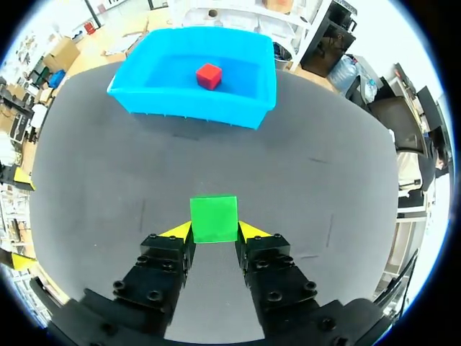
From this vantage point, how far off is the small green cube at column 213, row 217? ~10.3 centimetres
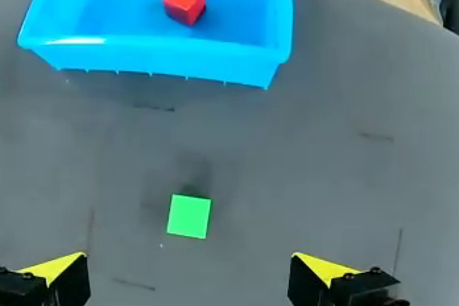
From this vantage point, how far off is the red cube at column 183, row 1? ~22.1 centimetres
